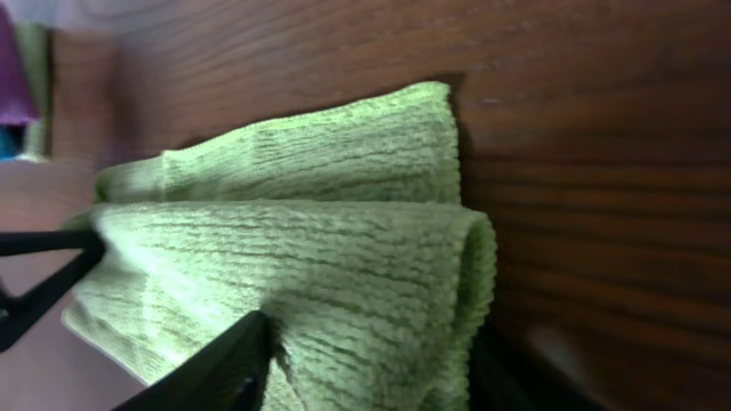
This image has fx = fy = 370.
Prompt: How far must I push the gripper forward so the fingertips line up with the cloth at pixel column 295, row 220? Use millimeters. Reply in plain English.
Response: The gripper's remaining advance to be level with the cloth at pixel column 295, row 220 is 17 millimeters.

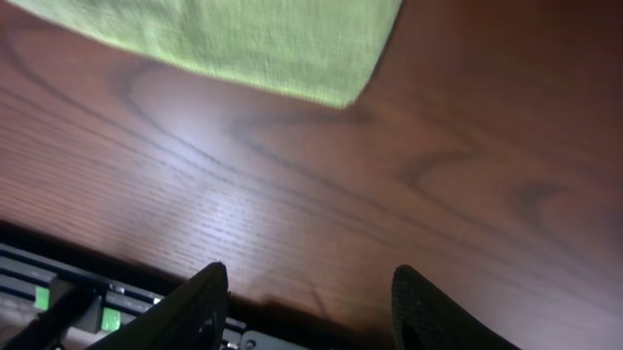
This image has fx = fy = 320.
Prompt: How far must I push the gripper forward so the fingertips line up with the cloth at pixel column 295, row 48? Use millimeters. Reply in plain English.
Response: The gripper's remaining advance to be level with the cloth at pixel column 295, row 48 is 170 millimeters.

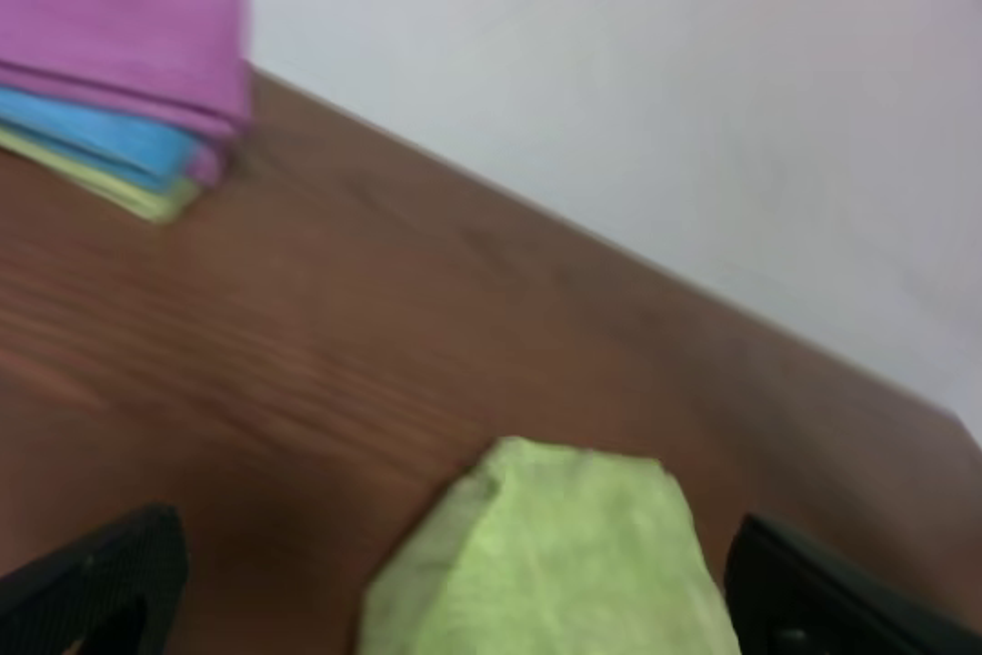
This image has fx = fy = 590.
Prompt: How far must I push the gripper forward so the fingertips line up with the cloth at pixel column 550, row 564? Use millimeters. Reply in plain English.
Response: The gripper's remaining advance to be level with the cloth at pixel column 550, row 564 is 165 millimeters.

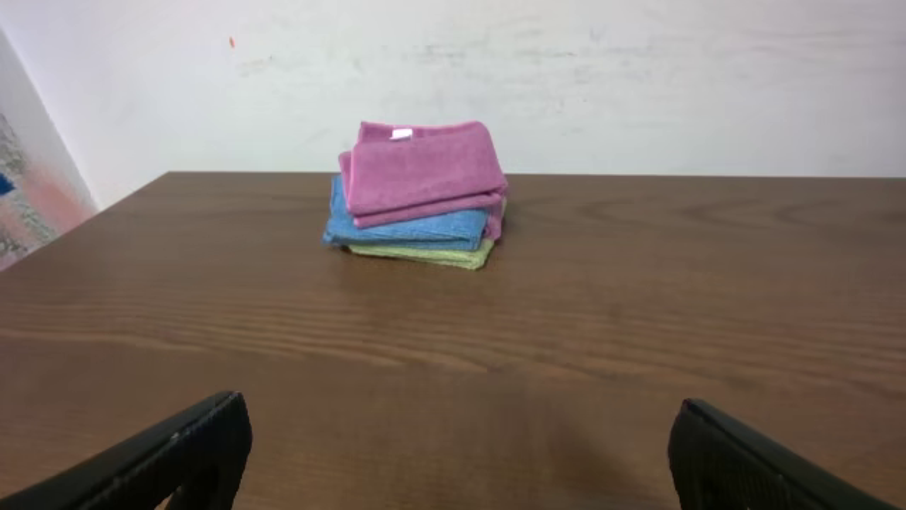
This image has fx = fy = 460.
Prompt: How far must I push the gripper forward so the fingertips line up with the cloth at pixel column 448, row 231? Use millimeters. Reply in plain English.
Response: The gripper's remaining advance to be level with the cloth at pixel column 448, row 231 is 307 millimeters.

